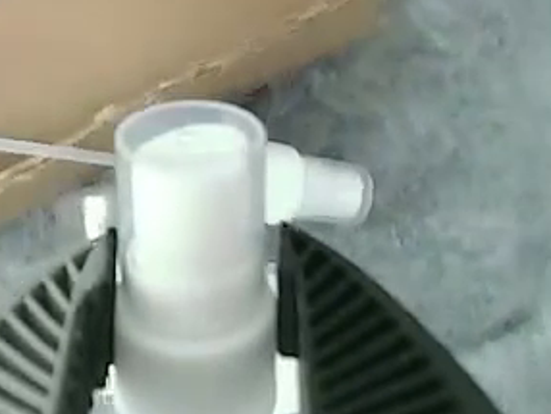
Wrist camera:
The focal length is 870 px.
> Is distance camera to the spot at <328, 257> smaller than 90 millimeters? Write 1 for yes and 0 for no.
0
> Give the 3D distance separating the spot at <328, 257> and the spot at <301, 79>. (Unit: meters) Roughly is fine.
About 0.16 meters, straight-line.
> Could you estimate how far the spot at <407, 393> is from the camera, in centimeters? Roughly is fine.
I'd say 10 centimeters.
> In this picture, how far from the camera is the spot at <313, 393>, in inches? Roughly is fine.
About 4 inches from the camera.
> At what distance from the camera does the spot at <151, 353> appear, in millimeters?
About 123 millimeters from the camera.
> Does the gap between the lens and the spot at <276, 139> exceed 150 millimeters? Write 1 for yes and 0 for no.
1
